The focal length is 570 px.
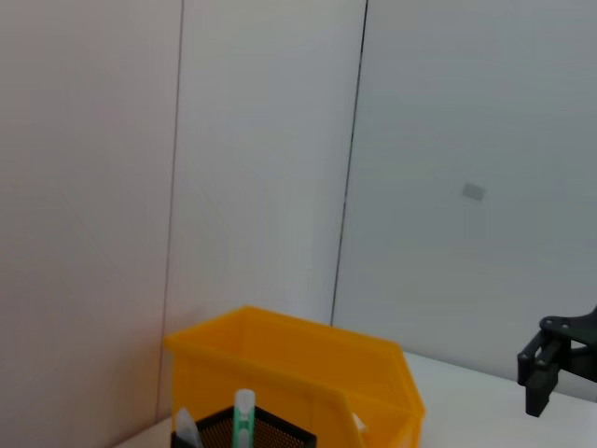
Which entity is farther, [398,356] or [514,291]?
[514,291]

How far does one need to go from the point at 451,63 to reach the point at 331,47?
0.177 meters

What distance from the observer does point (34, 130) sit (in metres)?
0.439

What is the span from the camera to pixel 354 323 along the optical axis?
0.937 m

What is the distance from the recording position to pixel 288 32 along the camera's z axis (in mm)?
708

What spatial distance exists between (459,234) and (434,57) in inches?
10.37

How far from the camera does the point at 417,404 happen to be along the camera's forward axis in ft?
1.806

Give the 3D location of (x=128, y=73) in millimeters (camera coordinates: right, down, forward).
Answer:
(-145, -136, 508)

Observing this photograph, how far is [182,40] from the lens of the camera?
557 millimetres

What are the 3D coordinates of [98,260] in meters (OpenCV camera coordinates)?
(-0.174, 0.031, 0.514)

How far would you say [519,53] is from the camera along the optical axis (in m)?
0.786

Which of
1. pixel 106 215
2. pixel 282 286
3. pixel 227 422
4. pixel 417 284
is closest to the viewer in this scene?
pixel 227 422

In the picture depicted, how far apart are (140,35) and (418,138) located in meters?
0.478

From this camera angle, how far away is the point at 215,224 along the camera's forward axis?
0.647 m

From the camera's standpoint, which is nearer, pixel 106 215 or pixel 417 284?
pixel 106 215

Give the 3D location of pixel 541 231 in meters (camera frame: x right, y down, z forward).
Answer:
(0.346, 0.007, 0.795)

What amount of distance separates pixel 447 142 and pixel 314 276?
0.282m

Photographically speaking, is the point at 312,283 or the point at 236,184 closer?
the point at 236,184

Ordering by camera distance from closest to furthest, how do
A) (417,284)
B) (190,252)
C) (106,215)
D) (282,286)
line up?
1. (106,215)
2. (190,252)
3. (282,286)
4. (417,284)

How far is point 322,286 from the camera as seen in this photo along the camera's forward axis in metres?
0.902

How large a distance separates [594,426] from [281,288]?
1.391 feet

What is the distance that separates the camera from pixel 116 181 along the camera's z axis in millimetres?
516

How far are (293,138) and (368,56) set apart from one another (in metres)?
0.226
